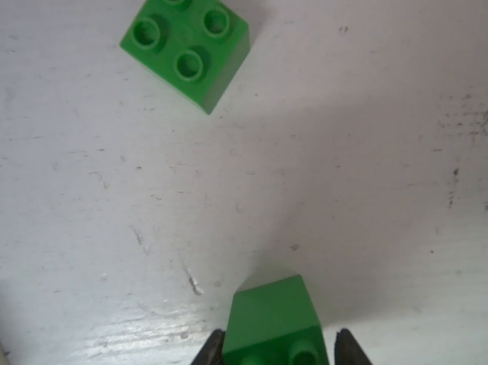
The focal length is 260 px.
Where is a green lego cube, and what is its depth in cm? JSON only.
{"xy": [185, 36], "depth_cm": 8.8}
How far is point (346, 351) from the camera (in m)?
0.082
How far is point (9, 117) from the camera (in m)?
0.100
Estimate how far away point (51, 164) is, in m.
0.103
